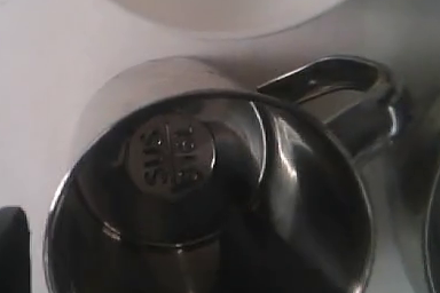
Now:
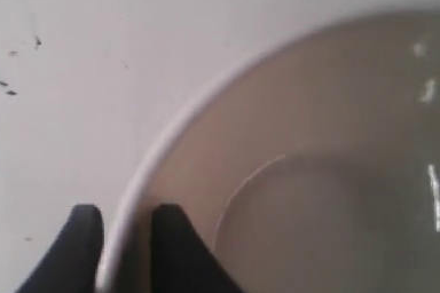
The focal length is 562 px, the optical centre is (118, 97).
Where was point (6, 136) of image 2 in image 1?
out of view
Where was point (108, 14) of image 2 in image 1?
out of view
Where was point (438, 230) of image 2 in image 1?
out of view
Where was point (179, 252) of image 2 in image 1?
on the gripper
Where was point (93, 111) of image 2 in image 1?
out of view
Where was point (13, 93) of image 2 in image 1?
out of view
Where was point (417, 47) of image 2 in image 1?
out of view
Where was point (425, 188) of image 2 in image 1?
out of view
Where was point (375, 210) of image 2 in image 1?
out of view
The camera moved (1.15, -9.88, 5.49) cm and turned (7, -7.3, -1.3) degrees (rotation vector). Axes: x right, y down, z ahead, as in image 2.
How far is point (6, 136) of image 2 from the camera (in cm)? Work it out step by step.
Same point in image 1: out of view, so can't triangulate
Depth ≈ 15.1 cm
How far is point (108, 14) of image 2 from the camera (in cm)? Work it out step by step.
Same point in image 1: out of view, so can't triangulate
Depth ≈ 14.7 cm
